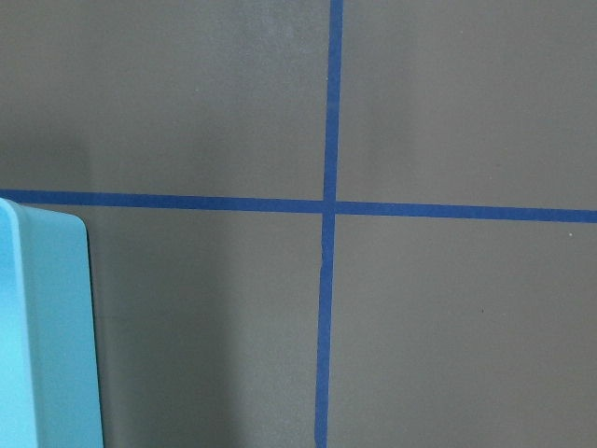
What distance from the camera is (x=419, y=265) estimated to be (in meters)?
0.35

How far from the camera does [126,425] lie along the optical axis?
34.5 centimetres

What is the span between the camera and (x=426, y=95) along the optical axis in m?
0.35

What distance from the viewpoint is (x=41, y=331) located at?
0.27m

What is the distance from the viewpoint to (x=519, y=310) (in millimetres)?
357

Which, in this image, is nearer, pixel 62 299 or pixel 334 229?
pixel 62 299

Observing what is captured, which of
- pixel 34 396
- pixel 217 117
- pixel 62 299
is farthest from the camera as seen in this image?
pixel 217 117

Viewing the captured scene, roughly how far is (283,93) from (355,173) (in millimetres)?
86

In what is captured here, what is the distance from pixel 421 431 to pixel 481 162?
227 millimetres

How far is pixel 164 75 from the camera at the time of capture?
34.1 cm

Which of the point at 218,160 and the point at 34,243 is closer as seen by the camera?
the point at 34,243

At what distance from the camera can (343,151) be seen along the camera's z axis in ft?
1.14

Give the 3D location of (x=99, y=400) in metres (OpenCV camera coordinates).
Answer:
(-0.160, 0.143, 0.344)

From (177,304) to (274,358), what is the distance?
9.0cm

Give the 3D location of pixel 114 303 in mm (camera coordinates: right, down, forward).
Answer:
(-147, 65, 343)

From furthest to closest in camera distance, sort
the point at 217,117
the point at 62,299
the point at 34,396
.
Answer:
the point at 217,117
the point at 62,299
the point at 34,396

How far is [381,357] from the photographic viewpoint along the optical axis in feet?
1.16

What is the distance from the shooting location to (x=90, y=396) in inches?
12.87

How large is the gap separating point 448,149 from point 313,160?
0.362 ft

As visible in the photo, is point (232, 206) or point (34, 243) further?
point (232, 206)

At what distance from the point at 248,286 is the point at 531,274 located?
0.23 m

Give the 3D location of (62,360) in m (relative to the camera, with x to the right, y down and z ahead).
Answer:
(-0.162, 0.094, 0.293)

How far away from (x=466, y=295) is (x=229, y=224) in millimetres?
204
